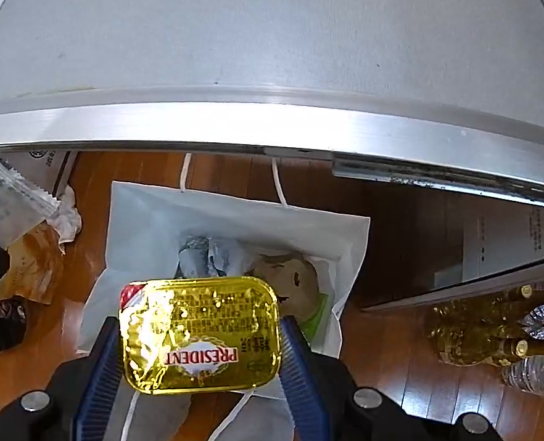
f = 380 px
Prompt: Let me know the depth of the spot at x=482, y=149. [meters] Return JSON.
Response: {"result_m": 0.124}

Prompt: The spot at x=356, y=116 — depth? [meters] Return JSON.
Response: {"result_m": 0.130}

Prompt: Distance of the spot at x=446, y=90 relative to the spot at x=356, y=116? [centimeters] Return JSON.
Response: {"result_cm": 4.5}

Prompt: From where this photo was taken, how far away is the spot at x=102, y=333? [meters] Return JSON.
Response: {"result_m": 0.099}

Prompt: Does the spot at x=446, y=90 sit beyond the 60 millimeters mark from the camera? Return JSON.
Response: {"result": true}

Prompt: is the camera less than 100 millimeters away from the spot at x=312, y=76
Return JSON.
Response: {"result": false}

